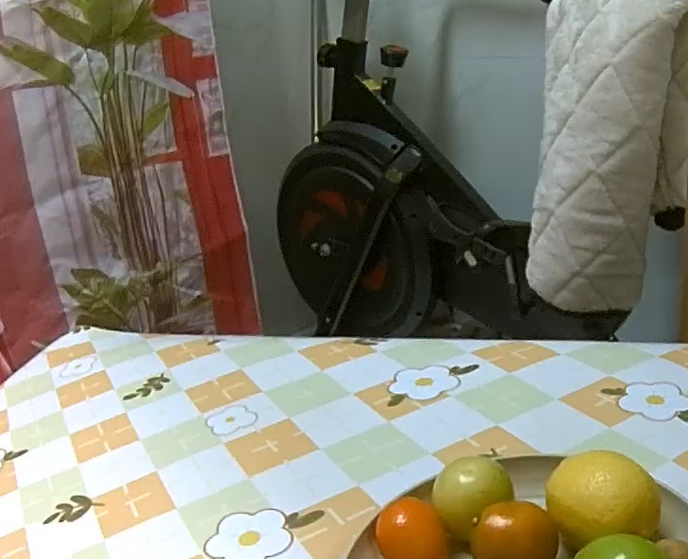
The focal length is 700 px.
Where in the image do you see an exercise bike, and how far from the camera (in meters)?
[374, 239], 1.447 meters

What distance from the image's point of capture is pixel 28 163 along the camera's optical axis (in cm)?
106.0

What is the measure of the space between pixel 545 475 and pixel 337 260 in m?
1.19

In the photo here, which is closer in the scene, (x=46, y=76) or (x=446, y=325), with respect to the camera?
(x=46, y=76)

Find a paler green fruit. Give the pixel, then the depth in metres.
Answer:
(473,491), 0.352 metres

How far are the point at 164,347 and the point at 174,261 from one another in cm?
58.9

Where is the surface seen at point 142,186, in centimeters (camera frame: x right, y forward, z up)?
(-35.5, 121.1, 17.4)

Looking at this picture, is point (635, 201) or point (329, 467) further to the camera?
point (635, 201)

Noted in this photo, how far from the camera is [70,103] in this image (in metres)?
1.09

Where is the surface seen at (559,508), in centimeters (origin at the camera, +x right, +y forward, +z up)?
(10.7, 32.9, -11.4)

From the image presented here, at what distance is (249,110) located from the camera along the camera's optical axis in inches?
67.61

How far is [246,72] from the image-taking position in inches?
66.61

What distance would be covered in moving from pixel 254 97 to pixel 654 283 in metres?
1.05

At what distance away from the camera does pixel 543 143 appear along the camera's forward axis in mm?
941

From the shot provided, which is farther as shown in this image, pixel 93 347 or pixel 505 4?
pixel 505 4

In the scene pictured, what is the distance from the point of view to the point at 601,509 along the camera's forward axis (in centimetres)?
31.0

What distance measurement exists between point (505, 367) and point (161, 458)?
0.28 metres

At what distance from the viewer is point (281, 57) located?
173.4cm

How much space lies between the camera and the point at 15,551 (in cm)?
43.5
